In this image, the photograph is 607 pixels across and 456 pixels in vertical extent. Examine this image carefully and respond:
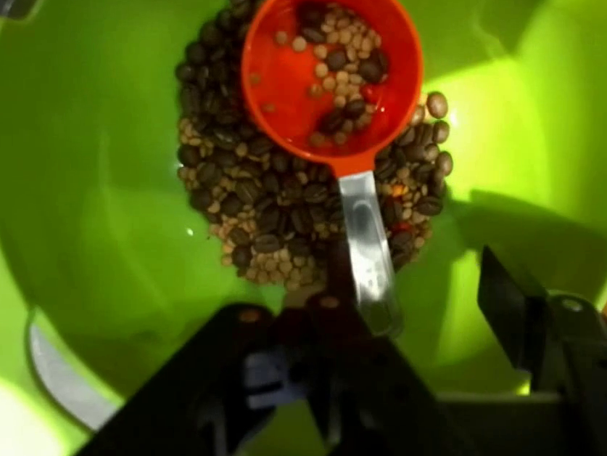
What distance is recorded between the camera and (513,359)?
0.477 feet

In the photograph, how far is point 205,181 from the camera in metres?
0.21

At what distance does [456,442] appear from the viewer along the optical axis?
7.4 cm

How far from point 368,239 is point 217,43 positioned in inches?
3.70

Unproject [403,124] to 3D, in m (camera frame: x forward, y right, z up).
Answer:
(0.205, 0.039, 0.040)

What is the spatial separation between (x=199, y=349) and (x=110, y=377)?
0.07 metres

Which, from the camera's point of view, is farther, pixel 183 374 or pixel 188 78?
pixel 188 78

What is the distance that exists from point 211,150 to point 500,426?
15.7 cm

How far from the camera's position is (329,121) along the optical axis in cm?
21.6

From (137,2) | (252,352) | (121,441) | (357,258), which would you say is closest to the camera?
(121,441)

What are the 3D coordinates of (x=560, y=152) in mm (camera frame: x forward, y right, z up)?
(198, 98, 29)

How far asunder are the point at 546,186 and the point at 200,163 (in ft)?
0.45

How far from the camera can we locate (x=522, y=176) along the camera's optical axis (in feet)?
0.69

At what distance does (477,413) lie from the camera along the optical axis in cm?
9.1

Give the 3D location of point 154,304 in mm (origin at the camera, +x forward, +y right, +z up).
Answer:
(197, -54, -28)

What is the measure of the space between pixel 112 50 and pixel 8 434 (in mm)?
123

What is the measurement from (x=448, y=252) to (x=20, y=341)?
15.9cm

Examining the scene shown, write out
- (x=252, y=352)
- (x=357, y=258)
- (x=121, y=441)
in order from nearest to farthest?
(x=121, y=441) < (x=252, y=352) < (x=357, y=258)

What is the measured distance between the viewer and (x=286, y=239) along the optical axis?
0.22 metres

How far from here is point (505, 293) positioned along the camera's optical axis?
15.3cm

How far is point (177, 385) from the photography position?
3.78 inches

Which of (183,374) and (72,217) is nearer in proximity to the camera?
(183,374)
